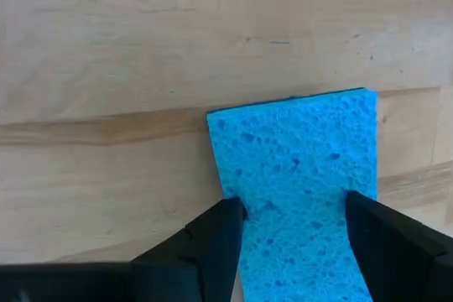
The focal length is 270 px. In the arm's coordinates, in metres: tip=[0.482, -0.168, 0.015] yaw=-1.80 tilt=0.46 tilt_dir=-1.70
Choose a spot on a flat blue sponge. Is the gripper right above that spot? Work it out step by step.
Flat blue sponge: at (296, 159)
Going straight down, the gripper lands at: (289, 201)
Offset right in the image ≈ 0.001 m
Offset up in the image ≈ 0.019 m
Image right, in the arm's axes = (cos(yaw), sin(yaw)) = (cos(-1.80), sin(-1.80)) = (-0.227, -0.974)
Image up, in the arm's axes = (-sin(yaw), cos(yaw)) = (0.974, -0.227)
Move = offset right × image right + offset up × image up = 0.001 × (-0.227, -0.974) + 0.019 × (0.974, -0.227) = (0.018, -0.005) m
Target = tip + move = (0.482, -0.168) + (0.018, -0.005) = (0.500, -0.173) m
Distance to move = √(0.018² + (-0.005)²) = 0.019 m
Lined up (within 0.02 m)? 0.019 < 0.02, so yes
